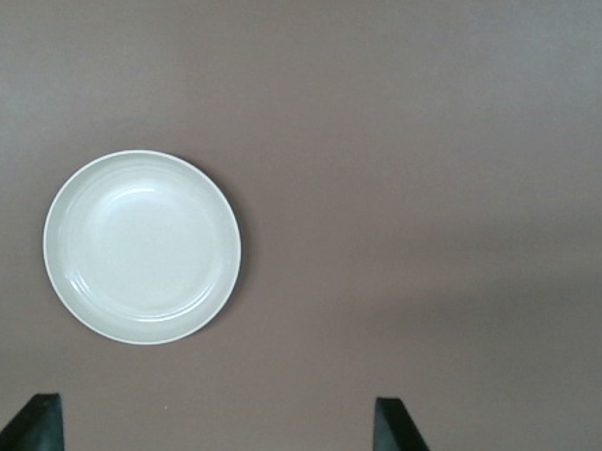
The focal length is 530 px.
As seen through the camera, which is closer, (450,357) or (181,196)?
(181,196)

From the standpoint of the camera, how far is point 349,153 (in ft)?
1.760

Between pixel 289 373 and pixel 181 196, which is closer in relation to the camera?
pixel 181 196

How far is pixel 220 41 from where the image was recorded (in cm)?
51.0

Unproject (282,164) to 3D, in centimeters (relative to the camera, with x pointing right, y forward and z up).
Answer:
(-1.9, 53.4, 6.2)

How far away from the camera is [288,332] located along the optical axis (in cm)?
56.4

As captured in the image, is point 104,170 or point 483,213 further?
point 483,213

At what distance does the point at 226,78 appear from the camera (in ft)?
1.694

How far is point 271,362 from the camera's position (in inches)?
22.40

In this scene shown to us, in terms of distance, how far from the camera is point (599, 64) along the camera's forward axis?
0.536m

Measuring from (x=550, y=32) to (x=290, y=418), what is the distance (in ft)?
1.560

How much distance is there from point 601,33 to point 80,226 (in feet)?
1.802

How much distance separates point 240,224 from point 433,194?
0.650 feet

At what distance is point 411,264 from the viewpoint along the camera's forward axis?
55.9 centimetres

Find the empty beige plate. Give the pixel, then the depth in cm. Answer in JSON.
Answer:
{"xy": [144, 246], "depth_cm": 53.6}

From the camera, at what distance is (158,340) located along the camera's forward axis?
54.0cm

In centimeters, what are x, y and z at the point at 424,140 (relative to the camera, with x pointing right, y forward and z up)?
(12.3, 53.8, 8.6)

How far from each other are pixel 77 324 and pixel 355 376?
303 mm
